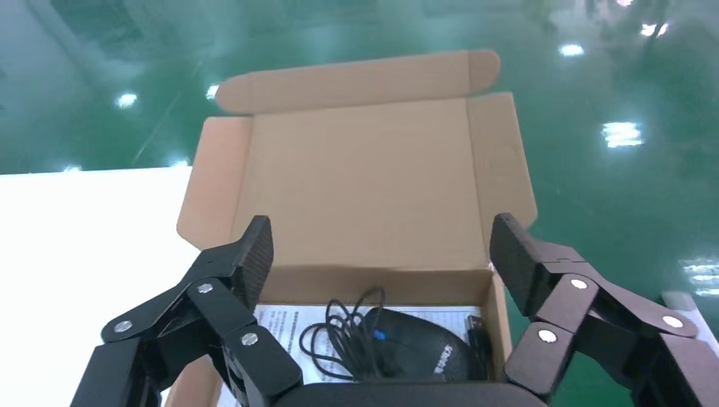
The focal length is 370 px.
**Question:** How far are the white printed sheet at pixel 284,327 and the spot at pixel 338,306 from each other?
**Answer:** 5.3 centimetres.

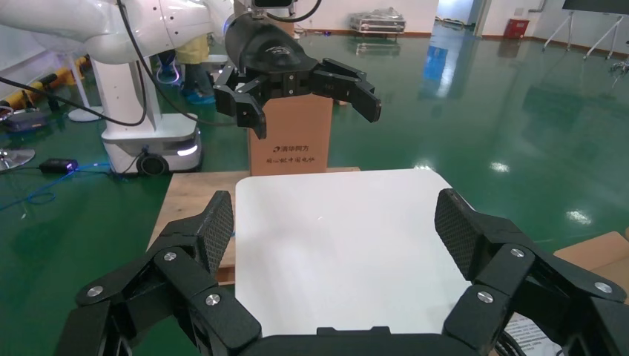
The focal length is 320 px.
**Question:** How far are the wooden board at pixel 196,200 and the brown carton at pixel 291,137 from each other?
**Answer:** 68.8 centimetres.

